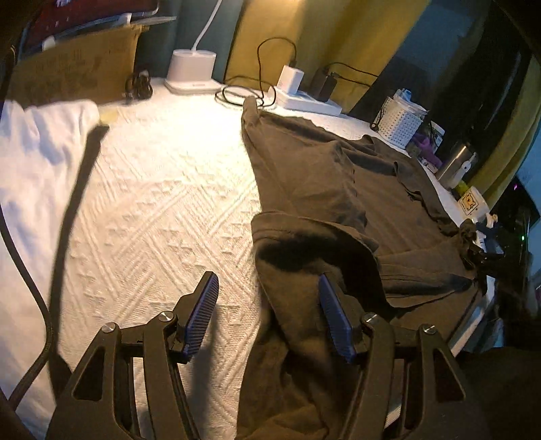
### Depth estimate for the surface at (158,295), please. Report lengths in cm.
Close to 11.3 centimeters.

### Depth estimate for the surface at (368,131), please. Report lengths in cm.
Close to 47.4 centimeters.

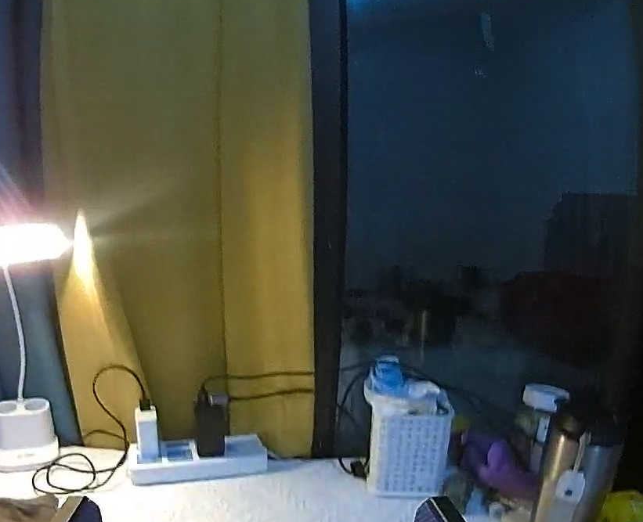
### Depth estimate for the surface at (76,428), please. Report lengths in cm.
Close to 62.8 centimeters.

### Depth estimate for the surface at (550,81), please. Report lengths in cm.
Close to 78.1 centimeters.

